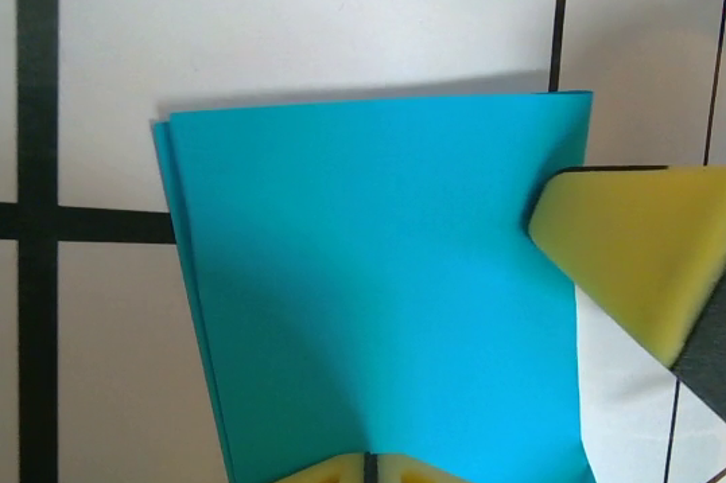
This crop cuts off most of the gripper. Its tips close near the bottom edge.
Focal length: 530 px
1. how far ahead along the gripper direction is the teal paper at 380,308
That'd be 0.8 centimetres.
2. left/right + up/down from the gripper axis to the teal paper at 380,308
The gripper should go 0.2 centimetres to the right and 3.0 centimetres up.
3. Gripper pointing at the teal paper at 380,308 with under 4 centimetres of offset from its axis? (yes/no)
yes
